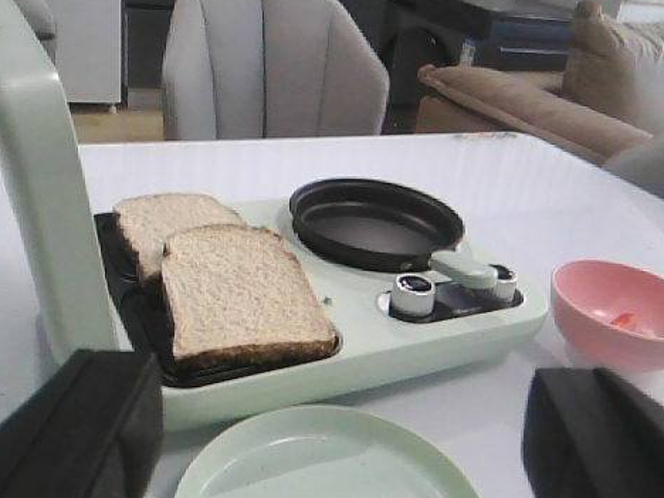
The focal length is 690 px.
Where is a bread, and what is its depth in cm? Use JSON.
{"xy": [244, 308], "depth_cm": 47.4}
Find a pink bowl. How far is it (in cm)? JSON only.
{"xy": [633, 334], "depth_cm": 55.4}
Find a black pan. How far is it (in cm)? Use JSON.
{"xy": [371, 224], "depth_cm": 67.7}
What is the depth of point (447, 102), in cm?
200.5
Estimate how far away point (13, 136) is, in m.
0.299
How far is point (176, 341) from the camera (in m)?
0.436
